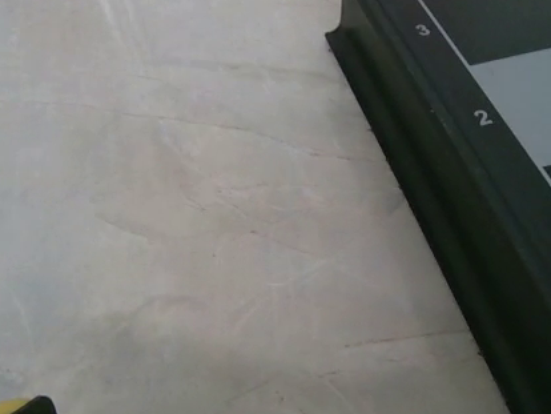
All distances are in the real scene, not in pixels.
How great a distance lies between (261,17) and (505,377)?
0.597 feet

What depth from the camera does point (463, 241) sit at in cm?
14.3

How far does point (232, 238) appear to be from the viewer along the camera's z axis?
166mm

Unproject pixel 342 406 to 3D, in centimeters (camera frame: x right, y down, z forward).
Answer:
(1.7, 5.1, 13.1)

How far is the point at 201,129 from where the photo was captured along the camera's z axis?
198 millimetres

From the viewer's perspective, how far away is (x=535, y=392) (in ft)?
0.390

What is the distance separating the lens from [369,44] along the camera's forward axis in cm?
18.6

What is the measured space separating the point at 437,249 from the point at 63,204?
0.125m

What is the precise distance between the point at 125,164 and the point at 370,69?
94mm

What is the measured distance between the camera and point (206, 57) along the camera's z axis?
0.736ft

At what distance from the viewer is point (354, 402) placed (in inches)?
5.16

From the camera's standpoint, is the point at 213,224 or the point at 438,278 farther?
the point at 213,224

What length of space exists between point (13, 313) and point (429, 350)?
12.1 cm

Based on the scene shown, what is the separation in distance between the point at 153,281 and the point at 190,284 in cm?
1.2

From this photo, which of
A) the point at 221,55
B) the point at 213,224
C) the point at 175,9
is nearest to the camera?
the point at 213,224

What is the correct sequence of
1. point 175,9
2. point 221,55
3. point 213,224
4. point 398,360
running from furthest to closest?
1. point 175,9
2. point 221,55
3. point 213,224
4. point 398,360

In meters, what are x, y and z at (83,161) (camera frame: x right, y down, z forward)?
(-0.069, -0.016, 0.194)

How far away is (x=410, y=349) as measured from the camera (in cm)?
13.8

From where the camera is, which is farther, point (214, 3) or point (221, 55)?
point (214, 3)

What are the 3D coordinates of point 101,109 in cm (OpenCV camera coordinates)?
(-6.8, -3.8, 21.1)

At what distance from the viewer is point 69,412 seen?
0.138m

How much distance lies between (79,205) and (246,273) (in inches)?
2.58

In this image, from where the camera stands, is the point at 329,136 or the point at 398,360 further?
the point at 329,136
